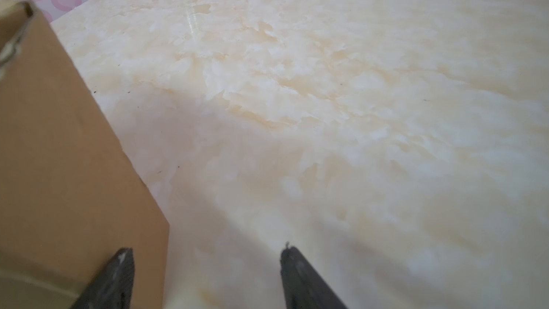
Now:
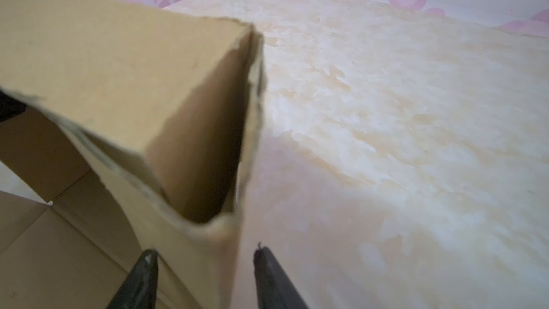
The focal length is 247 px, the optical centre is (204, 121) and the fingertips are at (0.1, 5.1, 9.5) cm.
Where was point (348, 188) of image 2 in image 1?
[272, 133]
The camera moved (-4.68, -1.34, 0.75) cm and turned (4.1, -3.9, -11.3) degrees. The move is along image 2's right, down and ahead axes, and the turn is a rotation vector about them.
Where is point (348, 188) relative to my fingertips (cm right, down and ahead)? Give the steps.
In image 1: (272, 133)
Lens distortion: small
With the camera's turn undone = (272, 133) rotated by (-4.1, 3.9, 11.3) degrees = (285, 166)
Parallax in x = 285 - 348 = -63 px
Pixels from centre = 285 - 204 = 81 px
Depth = (focal length * move right - pixels from centre * move ahead) / parallax = (247 * (-4.68) - 81 * 0.75) / (-63) = (-1155.96 - 60.75) / (-63) = -1216.71 / (-63) = 19.3 cm
Right of the camera: about 11.2 cm
Down from the camera: about 5.0 cm
From the fingertips = (right, down, depth) - fingertips = (11.2, 5.0, 19.3) - (0.1, 5.1, 9.5) = (11.1, -0.1, 9.8) cm
Between the fingers? no
